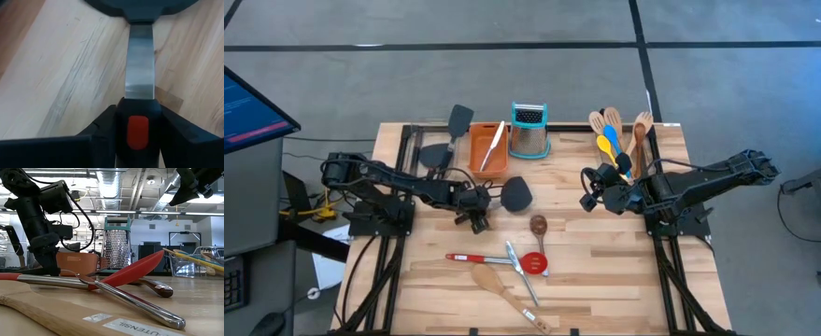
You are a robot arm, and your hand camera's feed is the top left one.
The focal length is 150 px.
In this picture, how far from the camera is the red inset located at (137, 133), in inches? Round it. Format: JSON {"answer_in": 3}
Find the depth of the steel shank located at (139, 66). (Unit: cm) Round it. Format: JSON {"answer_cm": 9}
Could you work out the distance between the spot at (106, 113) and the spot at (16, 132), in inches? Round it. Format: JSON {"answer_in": 3}
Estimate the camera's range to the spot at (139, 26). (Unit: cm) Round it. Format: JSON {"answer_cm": 10}
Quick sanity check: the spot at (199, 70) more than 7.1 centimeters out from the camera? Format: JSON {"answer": true}
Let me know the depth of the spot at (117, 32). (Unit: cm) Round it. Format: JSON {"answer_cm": 11}
